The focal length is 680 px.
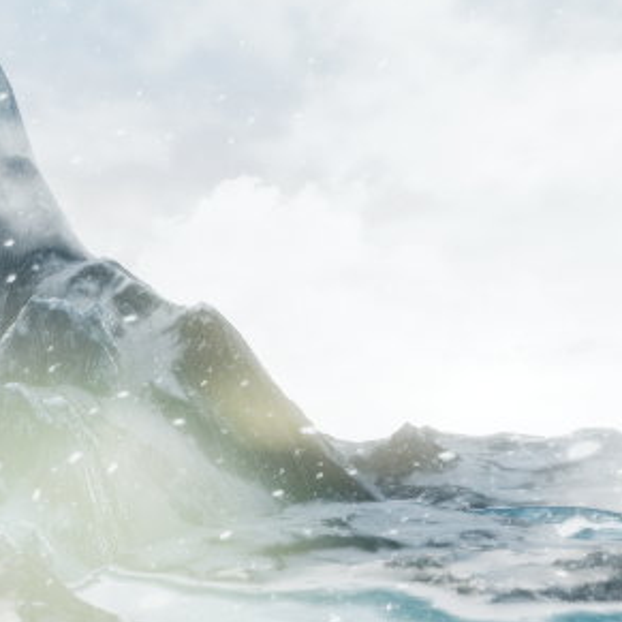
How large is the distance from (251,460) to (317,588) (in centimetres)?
1459

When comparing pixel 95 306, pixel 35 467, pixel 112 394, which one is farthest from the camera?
pixel 95 306

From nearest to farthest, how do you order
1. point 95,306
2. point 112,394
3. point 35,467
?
point 35,467 → point 112,394 → point 95,306

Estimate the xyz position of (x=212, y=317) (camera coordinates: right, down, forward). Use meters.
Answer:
(-5.34, 0.53, 36.22)

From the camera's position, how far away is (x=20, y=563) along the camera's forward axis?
43.4ft

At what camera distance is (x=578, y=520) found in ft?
94.8

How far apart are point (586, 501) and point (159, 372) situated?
814 inches

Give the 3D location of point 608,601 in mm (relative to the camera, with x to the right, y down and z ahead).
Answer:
(6180, 6187, 14449)

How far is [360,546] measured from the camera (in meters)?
20.0

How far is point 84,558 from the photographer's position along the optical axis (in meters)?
18.3

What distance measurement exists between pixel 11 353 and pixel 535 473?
31463 mm

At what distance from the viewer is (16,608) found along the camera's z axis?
37.0 ft

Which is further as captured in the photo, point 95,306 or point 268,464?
point 95,306

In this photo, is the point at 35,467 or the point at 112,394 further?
the point at 112,394

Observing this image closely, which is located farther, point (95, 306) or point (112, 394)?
point (95, 306)

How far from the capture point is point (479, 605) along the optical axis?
1418 centimetres

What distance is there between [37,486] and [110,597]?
580 centimetres

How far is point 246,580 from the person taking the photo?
53.9 feet

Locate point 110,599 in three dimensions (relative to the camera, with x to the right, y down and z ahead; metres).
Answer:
(-5.08, 7.30, 15.83)

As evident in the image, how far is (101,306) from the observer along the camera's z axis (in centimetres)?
3544

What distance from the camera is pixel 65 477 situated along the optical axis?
20.6 metres

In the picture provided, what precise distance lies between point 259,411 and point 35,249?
20.2m

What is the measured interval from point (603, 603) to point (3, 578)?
40.8 feet
